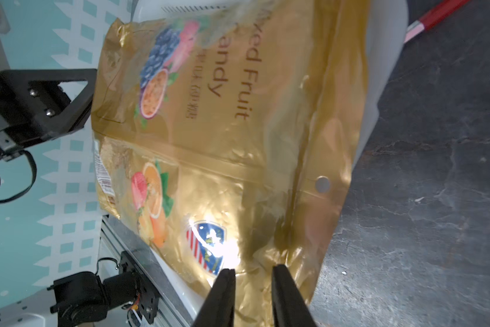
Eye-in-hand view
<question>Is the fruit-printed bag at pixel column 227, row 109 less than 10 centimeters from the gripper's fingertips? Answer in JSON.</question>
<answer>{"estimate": true}</answer>
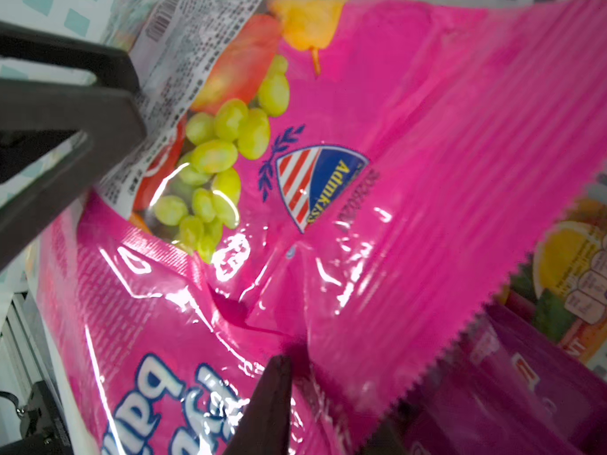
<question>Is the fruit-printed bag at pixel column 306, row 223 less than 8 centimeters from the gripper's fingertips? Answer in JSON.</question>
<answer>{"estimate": true}</answer>
